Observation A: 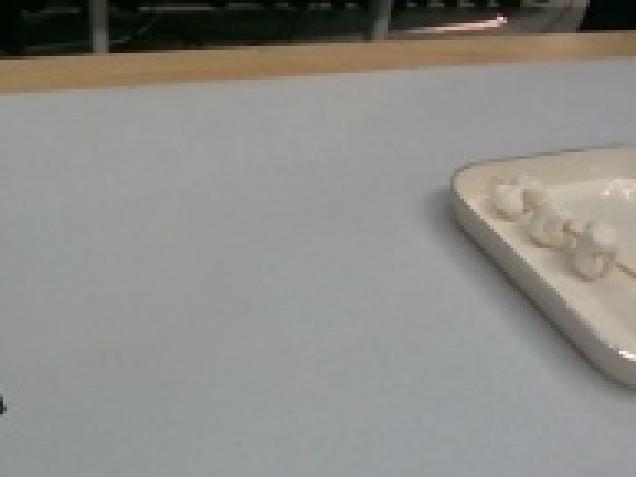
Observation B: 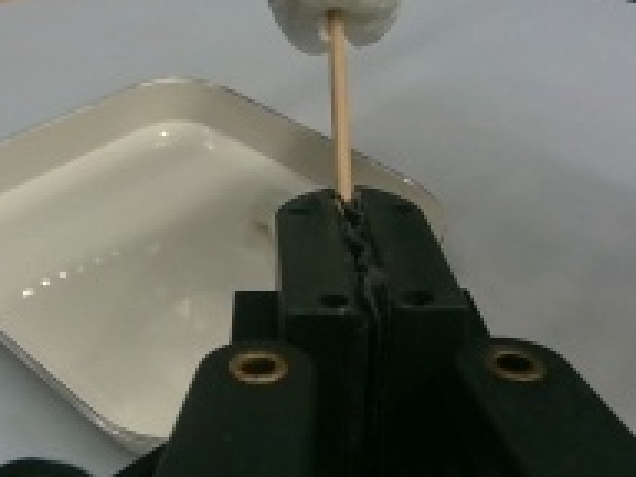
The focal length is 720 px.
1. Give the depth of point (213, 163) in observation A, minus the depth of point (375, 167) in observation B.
3.9 inches
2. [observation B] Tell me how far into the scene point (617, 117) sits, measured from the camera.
Approximately 14.9 inches
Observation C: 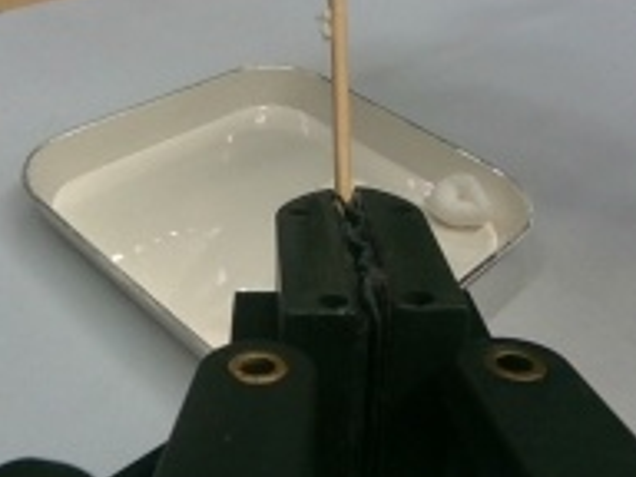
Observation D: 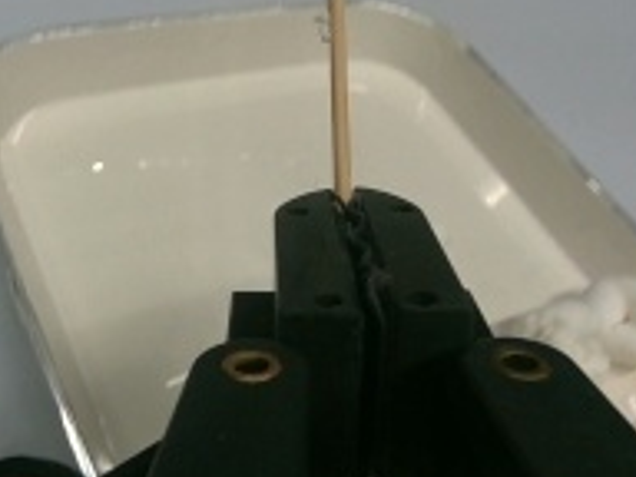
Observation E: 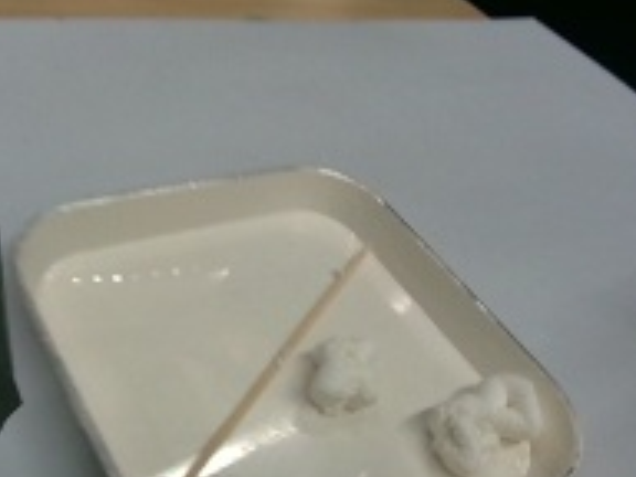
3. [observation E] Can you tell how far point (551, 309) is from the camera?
Approximately 12.4 inches
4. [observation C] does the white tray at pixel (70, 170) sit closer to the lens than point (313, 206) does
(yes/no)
No
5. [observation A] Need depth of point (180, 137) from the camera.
Approximately 15.7 inches
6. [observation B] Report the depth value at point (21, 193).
Approximately 10.6 inches
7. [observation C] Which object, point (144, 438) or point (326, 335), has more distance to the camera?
Point (144, 438)
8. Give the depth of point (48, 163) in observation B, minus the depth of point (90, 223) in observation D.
4.4 inches
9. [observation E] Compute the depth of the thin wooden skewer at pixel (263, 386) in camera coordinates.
Approximately 9.1 inches
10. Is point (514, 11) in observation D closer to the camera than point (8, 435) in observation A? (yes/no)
No
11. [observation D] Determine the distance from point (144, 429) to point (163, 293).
Approximately 1.3 inches
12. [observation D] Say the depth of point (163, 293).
Approximately 6.3 inches
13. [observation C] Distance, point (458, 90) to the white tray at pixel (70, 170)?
Approximately 8.2 inches
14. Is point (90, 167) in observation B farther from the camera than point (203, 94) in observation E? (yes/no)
No
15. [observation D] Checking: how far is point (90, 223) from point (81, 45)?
Approximately 2.0 inches
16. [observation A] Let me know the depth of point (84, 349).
Approximately 10.3 inches
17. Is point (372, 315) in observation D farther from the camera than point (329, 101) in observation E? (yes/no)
No
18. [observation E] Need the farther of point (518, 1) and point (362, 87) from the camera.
Point (518, 1)
